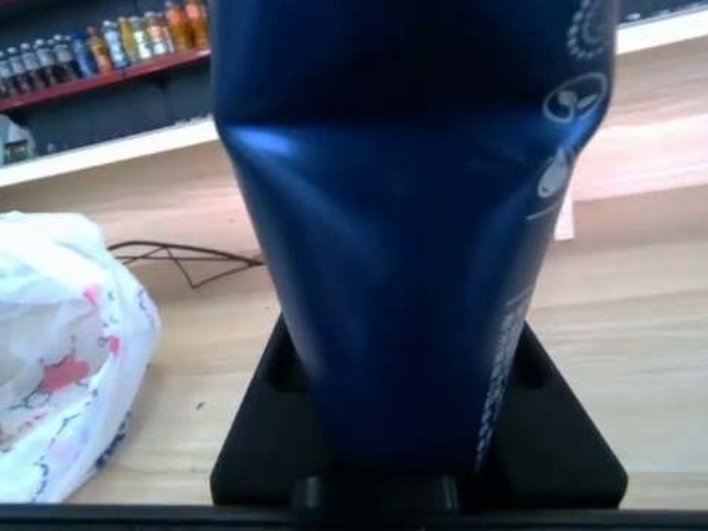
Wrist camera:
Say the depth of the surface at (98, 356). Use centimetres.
42.3 centimetres
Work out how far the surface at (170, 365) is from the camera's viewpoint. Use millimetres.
411 millimetres
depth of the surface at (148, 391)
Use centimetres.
38.0 centimetres
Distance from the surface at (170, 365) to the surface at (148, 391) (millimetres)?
35 millimetres
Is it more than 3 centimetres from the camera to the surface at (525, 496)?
yes
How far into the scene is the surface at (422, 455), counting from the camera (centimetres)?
6.7 centimetres
